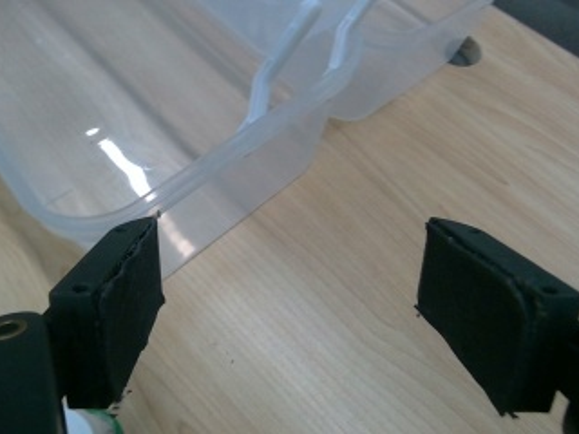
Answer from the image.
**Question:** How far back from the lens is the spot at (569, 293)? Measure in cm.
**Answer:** Maybe 7.0cm.

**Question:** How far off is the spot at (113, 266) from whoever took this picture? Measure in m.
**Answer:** Depth: 0.072m.

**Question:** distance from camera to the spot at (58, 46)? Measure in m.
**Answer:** Roughly 0.313m from the viewpoint.

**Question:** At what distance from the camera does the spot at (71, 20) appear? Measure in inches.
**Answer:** 12.9in.

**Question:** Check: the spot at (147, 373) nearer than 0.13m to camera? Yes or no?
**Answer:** No

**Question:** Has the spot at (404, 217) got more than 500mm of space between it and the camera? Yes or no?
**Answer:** No

